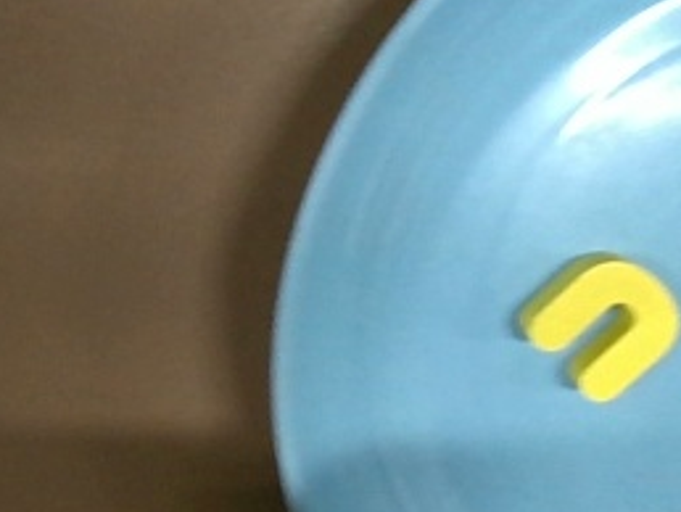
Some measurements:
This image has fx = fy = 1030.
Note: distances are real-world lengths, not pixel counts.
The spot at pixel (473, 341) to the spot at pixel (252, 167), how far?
5.3 cm
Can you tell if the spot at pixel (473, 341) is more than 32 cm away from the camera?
No
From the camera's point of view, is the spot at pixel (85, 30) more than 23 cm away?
No
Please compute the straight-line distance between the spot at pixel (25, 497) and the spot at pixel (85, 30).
9.3 cm
